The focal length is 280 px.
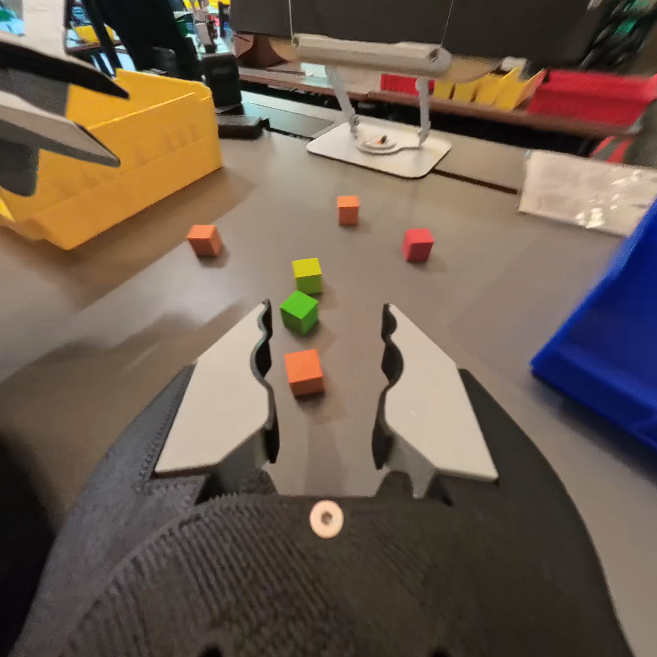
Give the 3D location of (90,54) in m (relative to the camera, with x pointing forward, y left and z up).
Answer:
(2.524, 2.179, 2.508)

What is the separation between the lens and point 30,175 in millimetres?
173

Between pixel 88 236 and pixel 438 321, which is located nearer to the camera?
pixel 438 321

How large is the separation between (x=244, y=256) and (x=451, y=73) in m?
0.323

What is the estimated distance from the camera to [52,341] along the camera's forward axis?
248mm

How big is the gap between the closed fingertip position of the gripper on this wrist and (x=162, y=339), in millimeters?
181

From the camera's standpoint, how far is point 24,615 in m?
0.137

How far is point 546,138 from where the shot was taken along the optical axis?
1.347m

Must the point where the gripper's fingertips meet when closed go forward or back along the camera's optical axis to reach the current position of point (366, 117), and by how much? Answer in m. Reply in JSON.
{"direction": "forward", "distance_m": 0.425}

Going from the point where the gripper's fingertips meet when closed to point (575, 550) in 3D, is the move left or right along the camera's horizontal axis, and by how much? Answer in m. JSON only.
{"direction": "right", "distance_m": 0.044}

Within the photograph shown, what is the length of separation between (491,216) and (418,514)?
40.8 cm

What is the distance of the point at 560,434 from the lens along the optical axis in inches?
7.73

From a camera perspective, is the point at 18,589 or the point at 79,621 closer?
the point at 79,621

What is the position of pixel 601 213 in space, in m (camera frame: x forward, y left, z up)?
(0.356, -0.352, 0.148)

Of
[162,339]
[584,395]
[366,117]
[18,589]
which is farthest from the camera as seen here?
[366,117]

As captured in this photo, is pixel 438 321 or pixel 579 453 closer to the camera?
pixel 579 453

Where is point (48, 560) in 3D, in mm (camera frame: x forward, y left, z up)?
(153, 155, -129)

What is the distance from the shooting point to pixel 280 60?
1929 millimetres

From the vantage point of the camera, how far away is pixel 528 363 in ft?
0.756

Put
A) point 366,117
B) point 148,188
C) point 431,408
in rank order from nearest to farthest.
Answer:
point 431,408
point 148,188
point 366,117

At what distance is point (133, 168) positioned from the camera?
1.129ft

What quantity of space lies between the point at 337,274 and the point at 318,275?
40 millimetres

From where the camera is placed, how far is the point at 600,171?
42.6 centimetres

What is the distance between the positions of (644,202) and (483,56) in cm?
29.6

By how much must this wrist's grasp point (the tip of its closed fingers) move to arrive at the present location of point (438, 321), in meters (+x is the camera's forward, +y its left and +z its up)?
(0.106, -0.104, -0.008)

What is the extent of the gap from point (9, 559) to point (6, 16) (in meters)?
5.385

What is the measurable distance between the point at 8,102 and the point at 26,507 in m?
0.232
